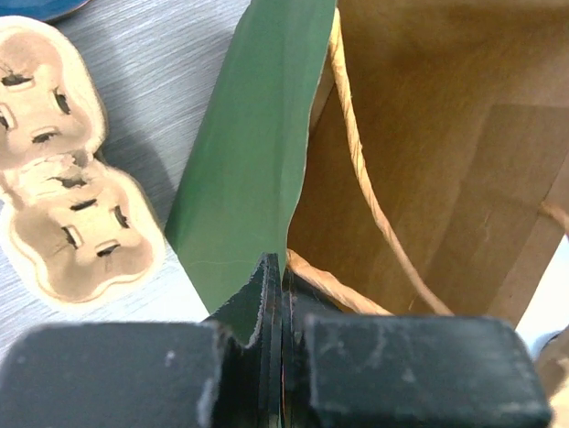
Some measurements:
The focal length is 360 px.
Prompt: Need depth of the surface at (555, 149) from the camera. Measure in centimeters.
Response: 14.7 cm from the camera.

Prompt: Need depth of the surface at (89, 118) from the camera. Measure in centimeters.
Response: 26.2 cm from the camera.

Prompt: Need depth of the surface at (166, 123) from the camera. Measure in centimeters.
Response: 34.1 cm from the camera.

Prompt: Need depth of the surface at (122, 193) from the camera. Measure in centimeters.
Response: 28.3 cm from the camera.

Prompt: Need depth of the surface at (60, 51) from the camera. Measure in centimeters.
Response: 24.8 cm from the camera.

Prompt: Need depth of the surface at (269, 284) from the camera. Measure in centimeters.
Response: 10.6 cm from the camera.

